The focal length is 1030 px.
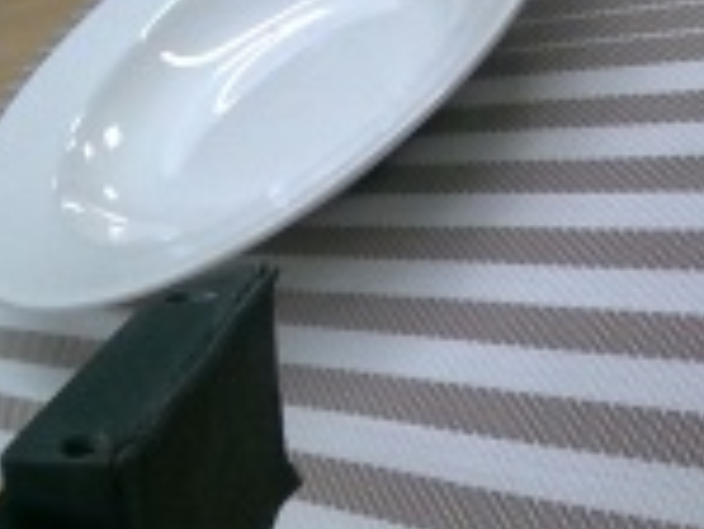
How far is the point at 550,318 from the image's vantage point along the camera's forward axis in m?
0.22

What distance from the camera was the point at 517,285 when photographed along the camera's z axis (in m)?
0.24

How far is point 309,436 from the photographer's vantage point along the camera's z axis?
0.24m

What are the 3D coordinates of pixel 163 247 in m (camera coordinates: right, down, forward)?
(-0.051, -0.005, 0.297)

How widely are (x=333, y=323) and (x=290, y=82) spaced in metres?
0.12

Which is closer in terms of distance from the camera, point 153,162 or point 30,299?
point 30,299

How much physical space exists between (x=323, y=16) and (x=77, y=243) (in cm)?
11.8

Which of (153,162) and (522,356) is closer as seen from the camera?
(522,356)

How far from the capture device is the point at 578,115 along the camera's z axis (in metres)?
0.26

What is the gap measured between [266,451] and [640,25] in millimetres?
213

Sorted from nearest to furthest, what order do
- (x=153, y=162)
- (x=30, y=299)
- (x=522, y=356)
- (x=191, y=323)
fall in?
(x=191, y=323)
(x=522, y=356)
(x=30, y=299)
(x=153, y=162)

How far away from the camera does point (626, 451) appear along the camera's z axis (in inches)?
7.50

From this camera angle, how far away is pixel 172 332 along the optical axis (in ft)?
0.30

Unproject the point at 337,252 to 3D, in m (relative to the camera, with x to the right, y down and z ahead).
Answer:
(-0.003, -0.003, 0.283)

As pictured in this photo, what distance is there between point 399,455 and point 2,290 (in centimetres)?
13.1

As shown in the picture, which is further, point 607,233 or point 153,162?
point 153,162

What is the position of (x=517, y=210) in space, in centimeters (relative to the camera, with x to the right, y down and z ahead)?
(4.2, -1.4, 25.3)

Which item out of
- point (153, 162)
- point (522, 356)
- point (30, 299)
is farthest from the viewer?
point (153, 162)

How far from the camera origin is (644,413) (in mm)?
193

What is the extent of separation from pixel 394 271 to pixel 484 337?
4.1 centimetres

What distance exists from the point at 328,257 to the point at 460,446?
86 mm

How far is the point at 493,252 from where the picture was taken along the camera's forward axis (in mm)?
248

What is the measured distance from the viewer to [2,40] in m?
0.56
